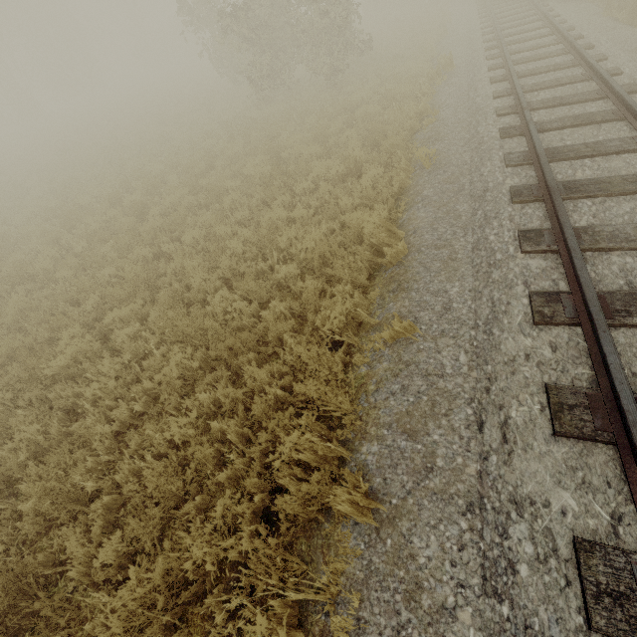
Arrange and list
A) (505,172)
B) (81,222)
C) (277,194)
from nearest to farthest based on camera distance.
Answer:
(505,172) → (277,194) → (81,222)

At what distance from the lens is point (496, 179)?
5.50 m

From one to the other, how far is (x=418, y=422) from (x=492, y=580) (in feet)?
4.14

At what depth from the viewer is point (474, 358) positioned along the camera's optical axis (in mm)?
3516

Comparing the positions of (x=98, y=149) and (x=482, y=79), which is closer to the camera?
(x=482, y=79)

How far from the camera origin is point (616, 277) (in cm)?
357

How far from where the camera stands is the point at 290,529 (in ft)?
10.9

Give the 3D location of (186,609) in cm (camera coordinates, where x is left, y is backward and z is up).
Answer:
(128, -310, -283)

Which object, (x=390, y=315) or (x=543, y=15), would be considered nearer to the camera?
(x=390, y=315)

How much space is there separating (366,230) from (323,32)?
12612mm

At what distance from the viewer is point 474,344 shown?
3631 mm

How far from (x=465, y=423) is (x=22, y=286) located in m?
10.5

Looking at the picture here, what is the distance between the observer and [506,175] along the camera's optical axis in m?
5.49

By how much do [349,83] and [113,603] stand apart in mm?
17799

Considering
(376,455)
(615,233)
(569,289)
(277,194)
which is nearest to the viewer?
(376,455)

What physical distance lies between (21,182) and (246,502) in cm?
2267

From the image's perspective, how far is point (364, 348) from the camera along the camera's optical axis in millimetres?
4113

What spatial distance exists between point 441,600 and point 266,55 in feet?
59.8

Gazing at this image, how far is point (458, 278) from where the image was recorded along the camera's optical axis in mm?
4383

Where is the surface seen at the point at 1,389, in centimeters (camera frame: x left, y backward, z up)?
(558, -560, -125)

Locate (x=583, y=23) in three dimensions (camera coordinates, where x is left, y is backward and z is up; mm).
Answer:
(-8660, -10398, 9635)

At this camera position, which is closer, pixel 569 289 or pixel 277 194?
pixel 569 289
